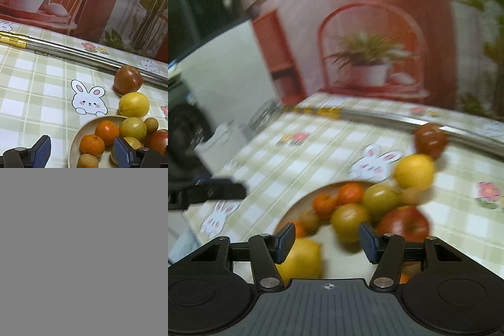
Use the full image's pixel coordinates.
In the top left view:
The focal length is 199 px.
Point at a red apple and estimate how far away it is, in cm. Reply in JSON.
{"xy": [128, 79], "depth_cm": 39.6}
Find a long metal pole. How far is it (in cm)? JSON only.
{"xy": [74, 54], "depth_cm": 44.8}
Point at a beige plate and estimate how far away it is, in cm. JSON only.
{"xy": [72, 147], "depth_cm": 25.3}
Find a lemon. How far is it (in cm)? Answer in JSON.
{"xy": [133, 104], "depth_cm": 34.0}
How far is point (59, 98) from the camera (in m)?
0.351
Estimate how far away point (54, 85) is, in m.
0.376
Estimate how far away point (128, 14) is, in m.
0.739
